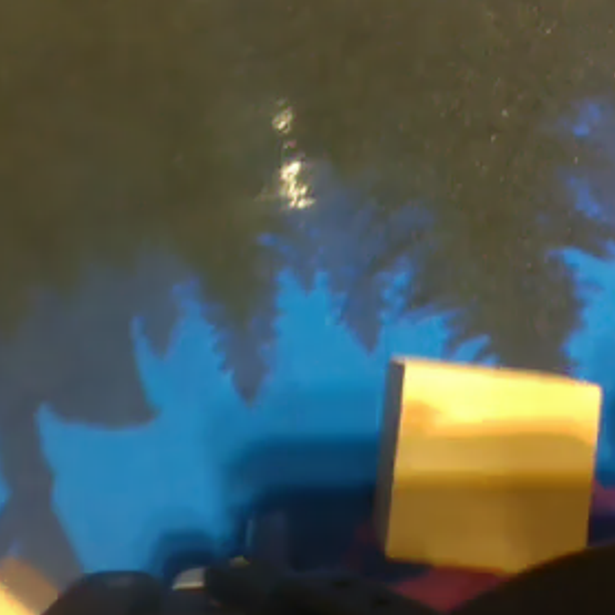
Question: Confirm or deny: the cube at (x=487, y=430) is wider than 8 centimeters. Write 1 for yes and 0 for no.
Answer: 0

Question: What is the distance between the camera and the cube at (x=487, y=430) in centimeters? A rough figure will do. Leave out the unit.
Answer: 26

